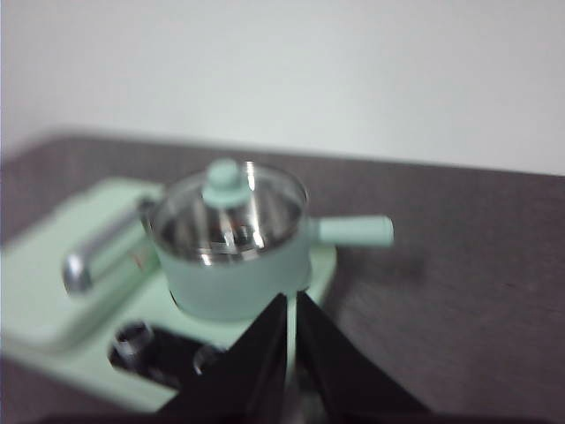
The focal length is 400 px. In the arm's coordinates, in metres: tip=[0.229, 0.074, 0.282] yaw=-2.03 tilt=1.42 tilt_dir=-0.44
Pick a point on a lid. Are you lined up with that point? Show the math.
Lid: pixel (230, 212)
Where the gripper would land if it went straight down: below the image
Error right in the image ≈ -0.068 m
Error up in the image ≈ 0.234 m
Image right, in the arm's axes = (cos(yaw), sin(yaw)) = (cos(-2.03), sin(-2.03)) = (-0.443, -0.896)
Image up, in the arm's axes = (-sin(yaw), cos(yaw)) = (0.896, -0.443)
Move = error right × image right + error up × image up = -0.068 × (-0.443, -0.896) + 0.234 × (0.896, -0.443) = (0.240, -0.043) m
Target = tip + move = (0.229, 0.074) + (0.240, -0.043) = (0.469, 0.031) m
Length of the move = √(0.240² + (-0.043)²) = 0.244 m
Lined up (within 0.02 m)? 0.244 ≥ 0.02, so no
